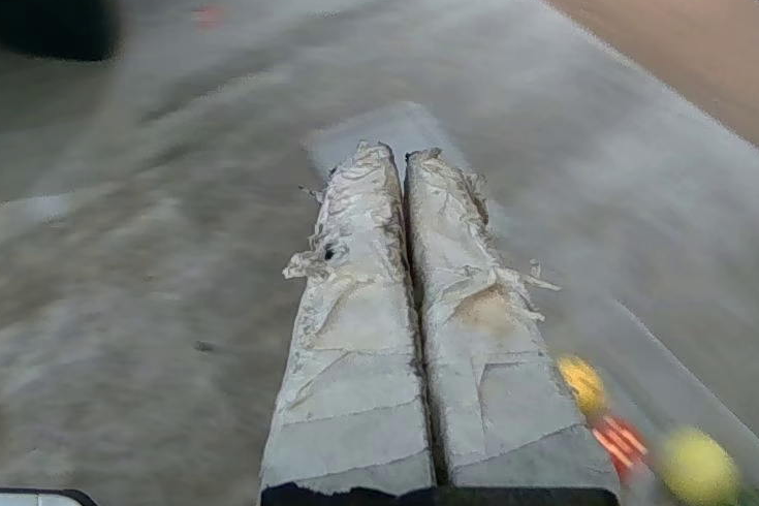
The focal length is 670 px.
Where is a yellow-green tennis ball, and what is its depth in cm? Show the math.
Position in the image: (695, 465)
Edges: (674, 495), (721, 448)
Size in the image = √((721 − 674)² + (495 − 448)²) = 66 px
Physical size ≈ 6.3 cm
Depth = focal length × physical size / size in the image = 670 × 6.3 / 66 = 64.0 cm
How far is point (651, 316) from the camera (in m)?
0.781
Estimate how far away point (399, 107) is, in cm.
102.3
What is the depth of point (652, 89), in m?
1.023
